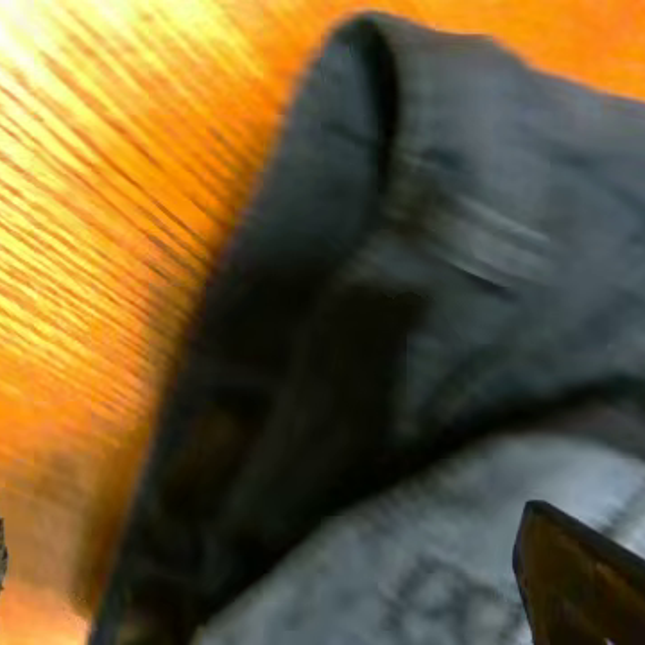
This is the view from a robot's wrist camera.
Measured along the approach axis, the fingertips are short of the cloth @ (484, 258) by 1.8 in.
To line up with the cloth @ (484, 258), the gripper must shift right.
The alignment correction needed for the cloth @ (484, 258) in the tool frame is 1.9 in to the right and 1.2 in up.
